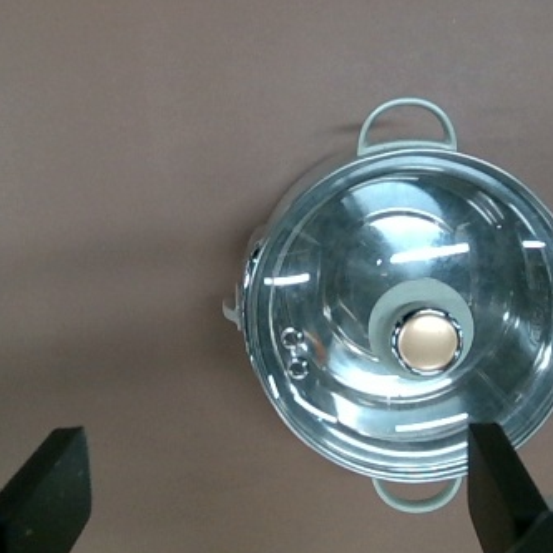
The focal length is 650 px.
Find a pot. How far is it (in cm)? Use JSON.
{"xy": [414, 329], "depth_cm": 41.0}
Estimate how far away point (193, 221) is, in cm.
58.3
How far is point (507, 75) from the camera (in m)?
0.573
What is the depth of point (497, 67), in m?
0.572
